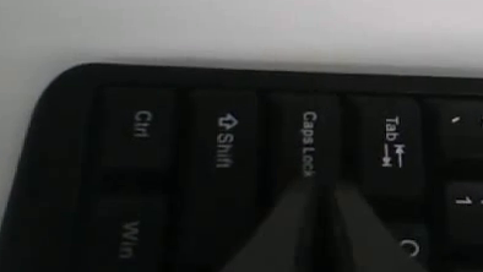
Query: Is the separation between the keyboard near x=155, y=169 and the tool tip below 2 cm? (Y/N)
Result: N.
